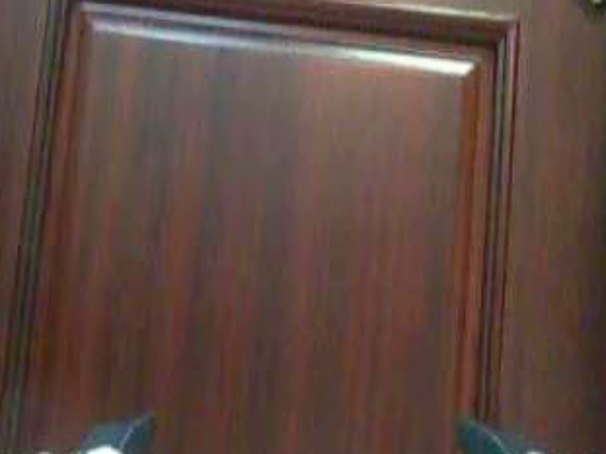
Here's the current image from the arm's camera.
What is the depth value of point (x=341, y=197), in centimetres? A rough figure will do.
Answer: 58
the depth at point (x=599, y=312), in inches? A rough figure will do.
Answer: 22
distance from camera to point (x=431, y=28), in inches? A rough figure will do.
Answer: 23
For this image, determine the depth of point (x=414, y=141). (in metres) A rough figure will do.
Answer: 0.58
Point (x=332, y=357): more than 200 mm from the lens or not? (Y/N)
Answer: Y.
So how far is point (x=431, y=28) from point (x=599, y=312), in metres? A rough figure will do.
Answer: 0.24
